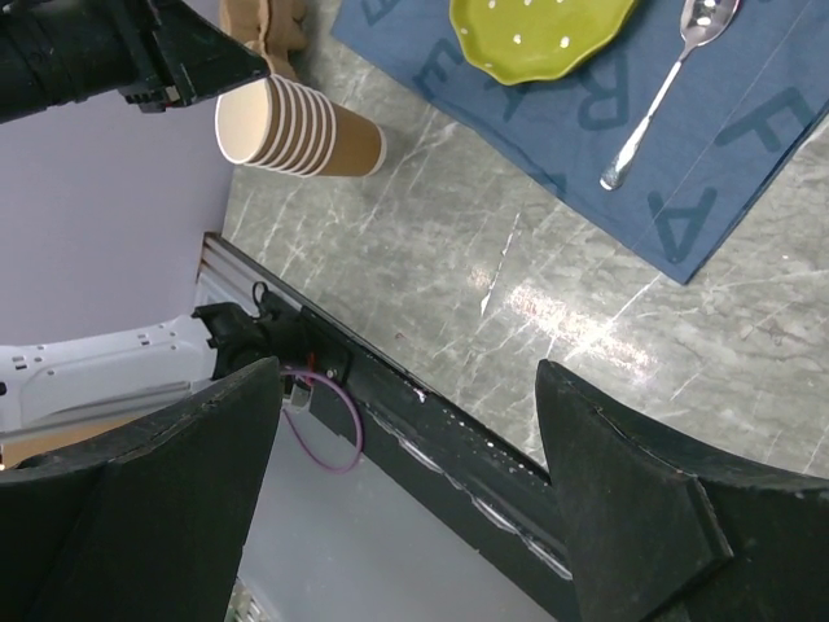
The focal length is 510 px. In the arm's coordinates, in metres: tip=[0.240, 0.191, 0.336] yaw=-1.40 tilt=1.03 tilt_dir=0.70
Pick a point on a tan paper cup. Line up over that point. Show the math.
Tan paper cup: pixel (242, 109)
Going straight down, the gripper lands at: (689, 317)
Gap right in the image ≈ -0.349 m
Gap up in the image ≈ 0.193 m
Image right, in the arm's axes = (cos(yaw), sin(yaw)) = (cos(-1.40), sin(-1.40)) = (0.170, -0.985)
Image up, in the arm's axes = (-sin(yaw), cos(yaw)) = (0.985, 0.170)
Move = gap right × image right + gap up × image up = -0.349 × (0.170, -0.985) + 0.193 × (0.985, 0.170) = (0.131, 0.377) m
Target = tip + move = (0.240, 0.191) + (0.131, 0.377) = (0.371, 0.568) m
Distance to move = √(0.131² + 0.377²) = 0.399 m
Lined up already (within 0.02 m)? 0.399 ≥ 0.02, so no
